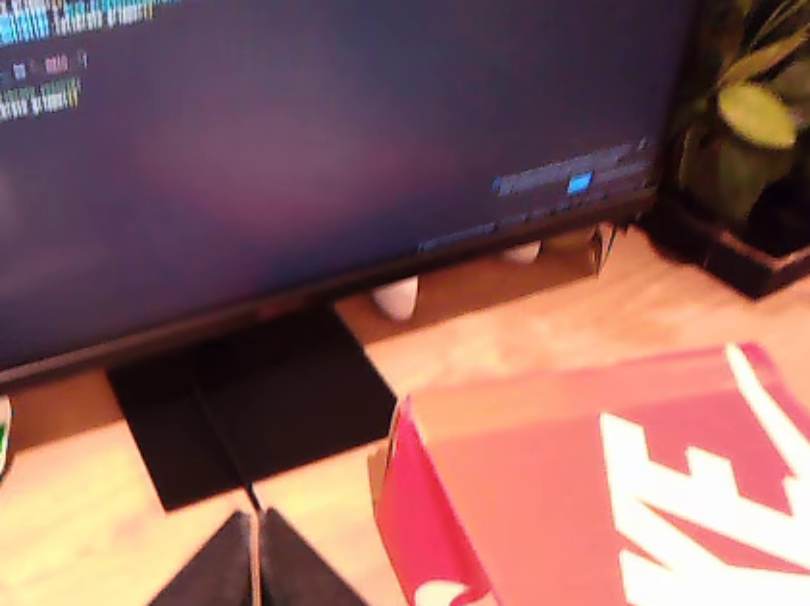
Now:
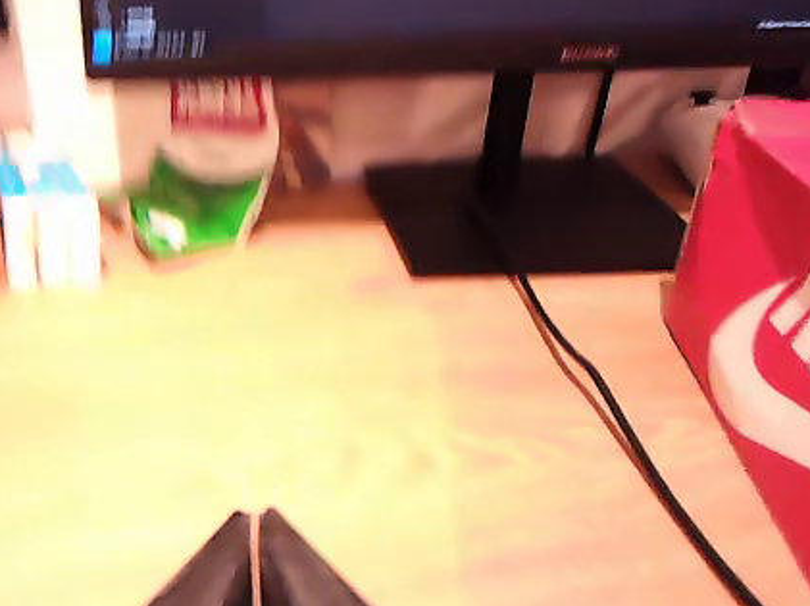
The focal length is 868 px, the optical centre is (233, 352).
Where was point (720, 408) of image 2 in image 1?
out of view
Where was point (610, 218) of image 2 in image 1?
[320, 384]
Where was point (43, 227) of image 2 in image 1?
out of view
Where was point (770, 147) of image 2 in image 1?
[440, 475]
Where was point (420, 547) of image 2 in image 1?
out of view
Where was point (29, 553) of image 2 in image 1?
out of view
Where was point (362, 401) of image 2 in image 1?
out of view
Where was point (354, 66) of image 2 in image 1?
[73, 364]
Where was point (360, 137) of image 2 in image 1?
hidden
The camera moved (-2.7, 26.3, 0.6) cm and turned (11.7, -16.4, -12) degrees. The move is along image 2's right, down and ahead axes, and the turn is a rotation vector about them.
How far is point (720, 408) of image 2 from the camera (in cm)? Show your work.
In image 1: out of view, so can't triangulate
Depth ≈ 38.5 cm
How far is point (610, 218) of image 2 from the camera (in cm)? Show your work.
In image 1: (320, 384)
Lens distortion: small
With the camera's turn undone = (320, 384) rotated by (-11.7, 16.4, 12) degrees = (562, 622)
Shift in y = 622 − 218 = 404 px
Pixels from centre = 622 − 352 = 270 px
Depth = (focal length × move down − pixels from centre × move ahead) ÷ shift = (868 × 26.3 − 270 × 0.6) ÷ 404 = (22828.4 − 162) ÷ 404 = 22666.4 ÷ 404 = 56.1 cm
